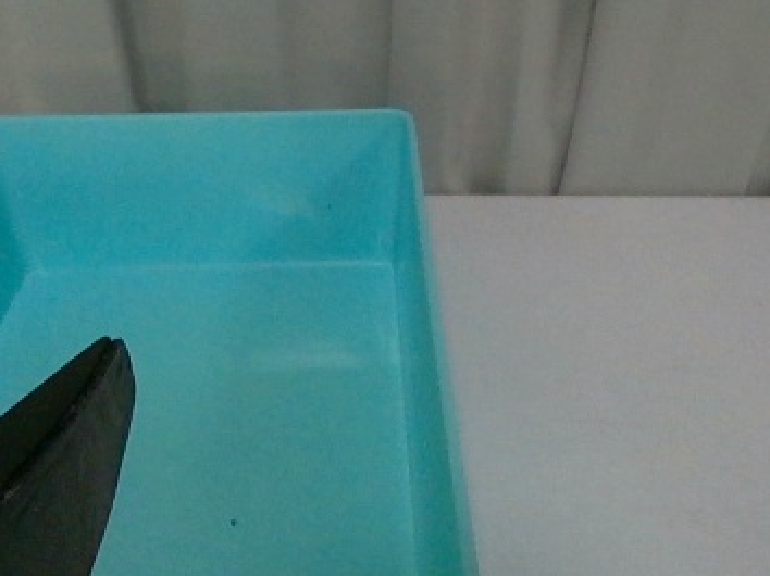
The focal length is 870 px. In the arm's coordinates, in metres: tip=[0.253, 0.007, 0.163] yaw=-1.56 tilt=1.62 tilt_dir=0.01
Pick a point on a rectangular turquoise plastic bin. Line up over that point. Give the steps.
Rectangular turquoise plastic bin: at (288, 531)
Going straight down, the gripper lands: below the image
Gap right in the image: about -0.046 m
Gap up in the image: about 0.171 m
Image right, in the arm's axes = (cos(yaw), sin(yaw)) = (cos(-1.56), sin(-1.56)) = (0.011, -1.000)
Image up, in the arm's axes = (-sin(yaw), cos(yaw)) = (1.000, 0.011)
Move = gap right * image right + gap up * image up = -0.046 * (0.011, -1.000) + 0.171 * (1.000, 0.011) = (0.170, 0.048) m
Target = tip + move = (0.253, 0.007) + (0.170, 0.048) = (0.423, 0.055) m
Length of the move = sqrt(0.170^2 + 0.048^2) = 0.177 m
Lined up already (within 0.02 m)? 0.177 >= 0.02, so no
